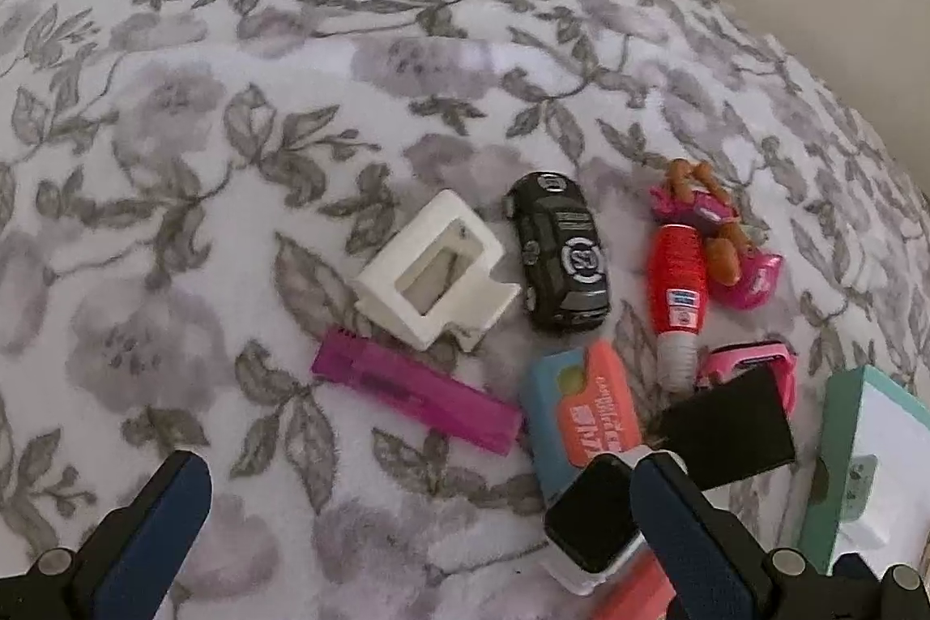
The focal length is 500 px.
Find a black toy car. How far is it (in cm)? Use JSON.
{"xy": [558, 252], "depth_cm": 18.4}
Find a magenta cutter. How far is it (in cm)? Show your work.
Position in the image: (416, 390)
Edges: (319, 347), (517, 436)
Apparent size = sqrt((517 - 319)^2 + (436 - 347)^2) = 217 px
True size ≈ 7.9 cm
Distance = focal length * true size / apparent size = 500 * 7.9 / 217 = 18.2 cm
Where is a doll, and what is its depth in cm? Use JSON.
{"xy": [712, 211], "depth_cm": 20.3}
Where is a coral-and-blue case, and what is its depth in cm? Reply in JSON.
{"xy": [586, 414], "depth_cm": 17.0}
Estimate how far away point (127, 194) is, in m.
0.195
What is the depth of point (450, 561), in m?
0.168
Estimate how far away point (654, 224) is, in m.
0.224
